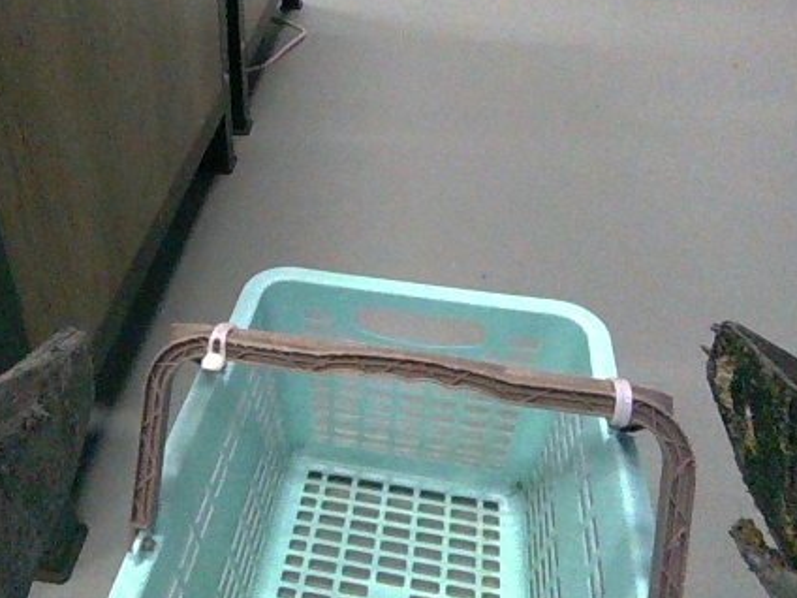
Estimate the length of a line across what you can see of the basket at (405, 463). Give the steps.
Physical size ≈ 27.8 cm
Opposite edges: (141, 450), (688, 450)
Size in the image = 688 - 141 = 547 px
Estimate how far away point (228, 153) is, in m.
1.041
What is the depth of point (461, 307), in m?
0.585
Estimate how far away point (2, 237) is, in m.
0.469
